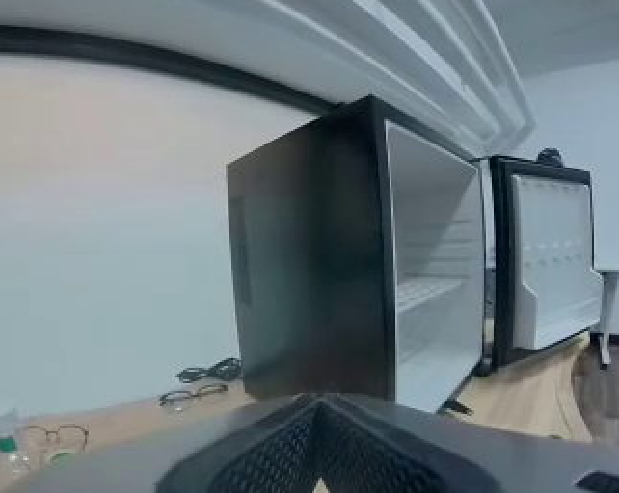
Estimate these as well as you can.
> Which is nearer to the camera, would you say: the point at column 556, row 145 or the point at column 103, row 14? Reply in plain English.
The point at column 103, row 14 is closer to the camera.
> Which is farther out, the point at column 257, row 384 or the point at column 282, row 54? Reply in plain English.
Farther: the point at column 282, row 54
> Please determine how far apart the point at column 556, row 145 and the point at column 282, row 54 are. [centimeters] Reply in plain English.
Close to 262.9cm.
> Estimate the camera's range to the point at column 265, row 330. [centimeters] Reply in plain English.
The depth is 47.9cm.
